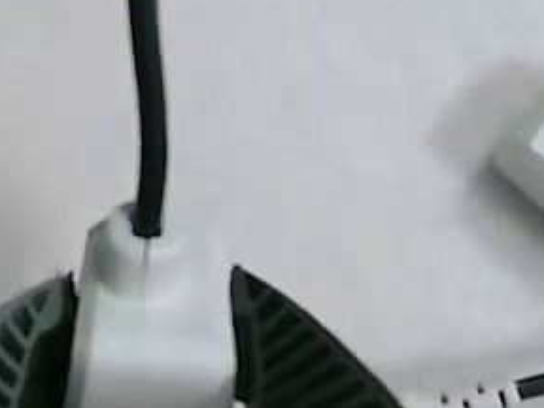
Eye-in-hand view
depth to pixel (x=187, y=63):
20 cm
depth at pixel (x=91, y=197):
20 cm
depth of pixel (x=280, y=265):
20 cm
pixel (x=543, y=361) z-depth:
20 cm
pixel (x=323, y=318) camera range:
20 cm
distance from pixel (x=91, y=197) to pixel (x=280, y=265):
5 cm
